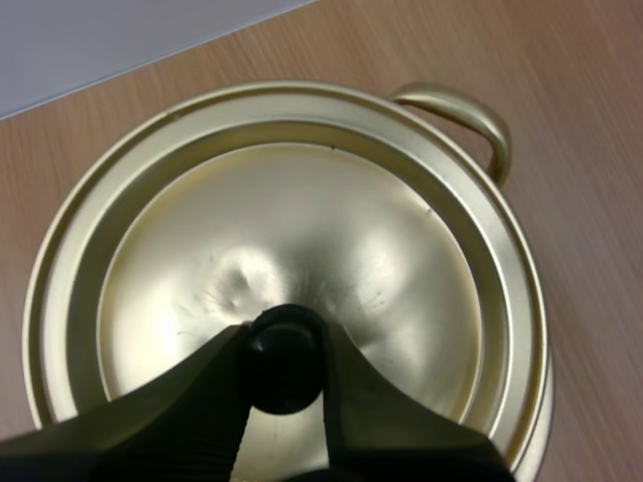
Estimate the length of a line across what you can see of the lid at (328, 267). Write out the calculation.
Actual span ~ 17.0 cm
Edges: (45, 241), (538, 287)
Span in the image = sqrt((538 - 45)**2 + (287 - 241)**2) = 495 px
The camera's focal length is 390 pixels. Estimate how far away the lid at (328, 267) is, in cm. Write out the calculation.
Distance from the camera = focal length * actual span / span in the image = 390 * 17.0 / 495 = 13.4 cm
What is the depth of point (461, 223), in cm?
13.7
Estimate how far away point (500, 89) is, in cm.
22.2
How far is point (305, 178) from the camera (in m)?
0.143
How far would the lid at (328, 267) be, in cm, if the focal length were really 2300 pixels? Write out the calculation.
Distance from the camera = focal length * actual span / span in the image = 2300 * 17.0 / 495 = 79.0 cm
